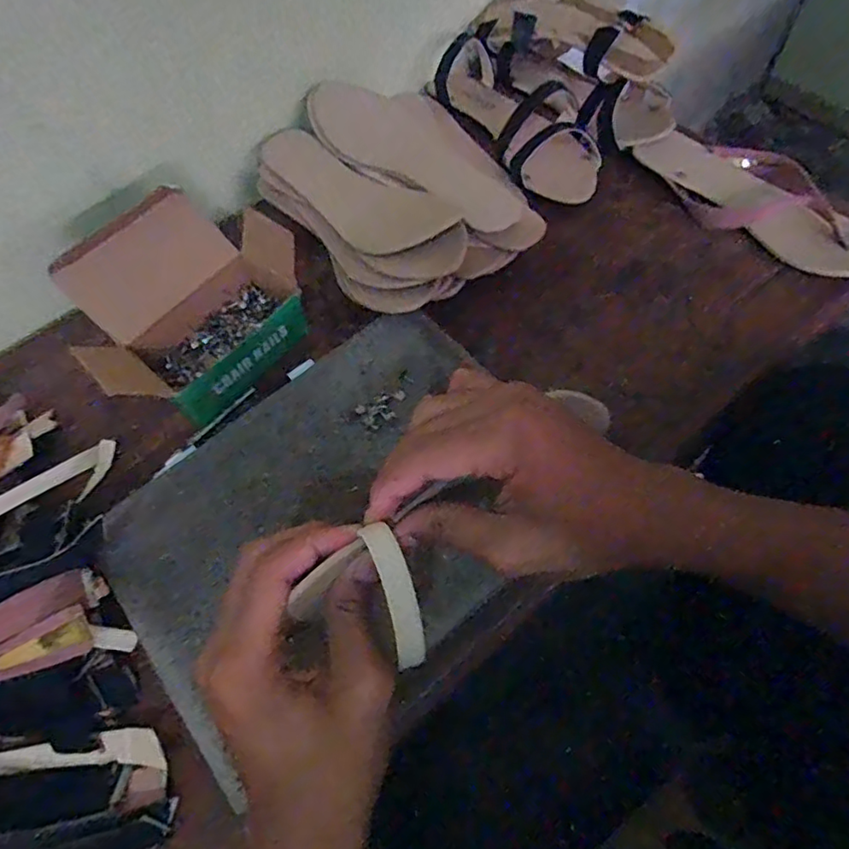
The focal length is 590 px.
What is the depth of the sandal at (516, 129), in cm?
56.8
